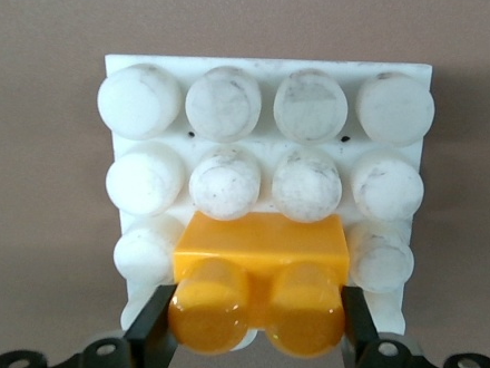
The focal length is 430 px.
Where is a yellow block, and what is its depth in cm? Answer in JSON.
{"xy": [268, 272], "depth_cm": 15.2}
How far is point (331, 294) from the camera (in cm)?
13.9
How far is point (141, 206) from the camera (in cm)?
17.7
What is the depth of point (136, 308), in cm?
18.7
